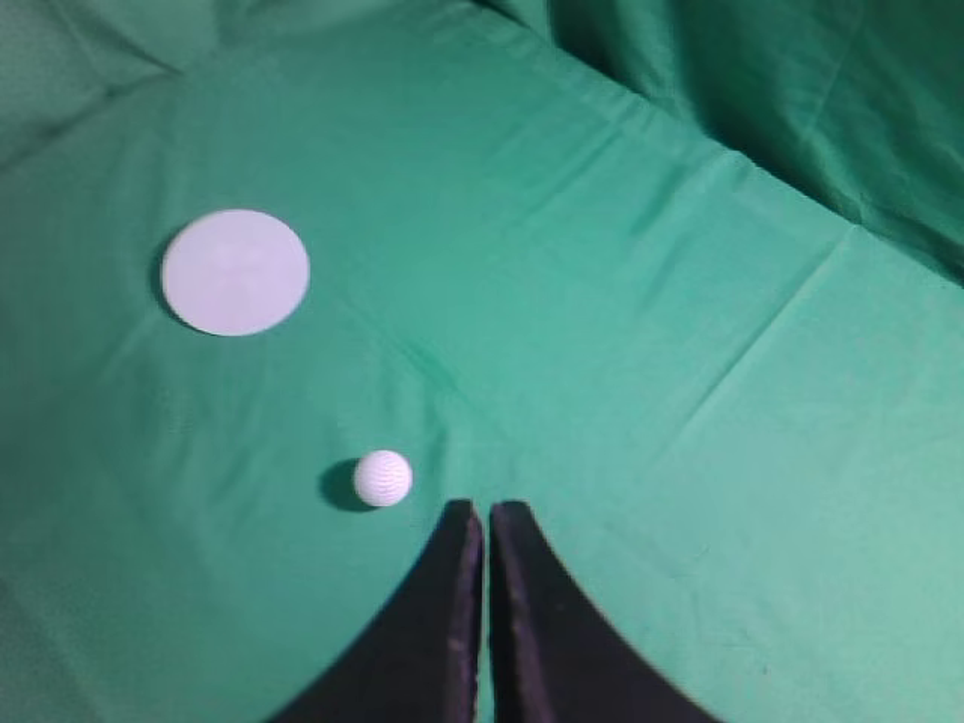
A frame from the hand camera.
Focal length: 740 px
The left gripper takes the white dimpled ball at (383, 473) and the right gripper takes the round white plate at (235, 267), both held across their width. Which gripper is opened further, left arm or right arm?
right arm

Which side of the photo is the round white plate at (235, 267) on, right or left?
left

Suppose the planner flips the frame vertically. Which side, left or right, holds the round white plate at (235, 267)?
left

